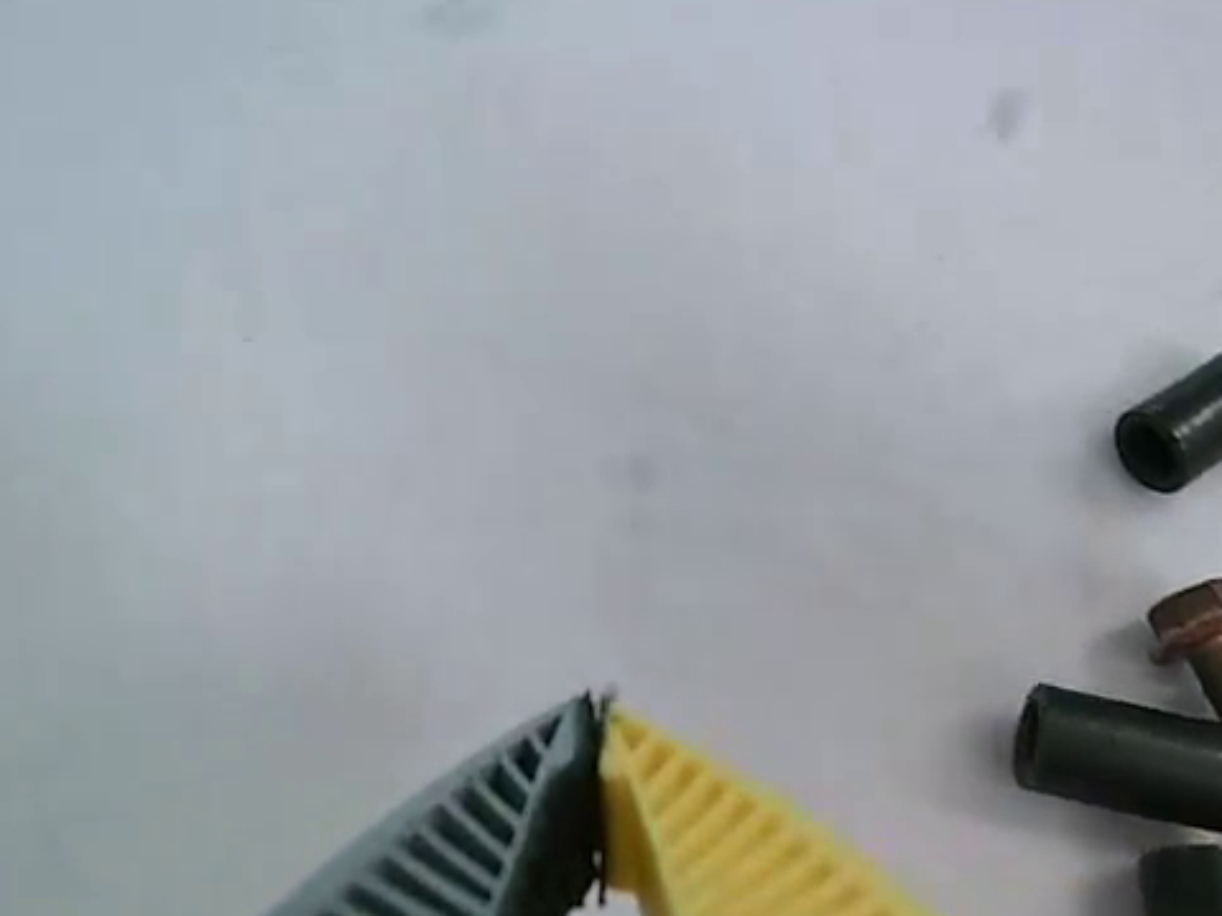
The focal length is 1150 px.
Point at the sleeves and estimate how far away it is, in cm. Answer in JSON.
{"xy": [1133, 753], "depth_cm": 18.9}
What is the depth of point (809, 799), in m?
0.204
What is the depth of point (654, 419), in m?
0.233
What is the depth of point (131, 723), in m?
0.206
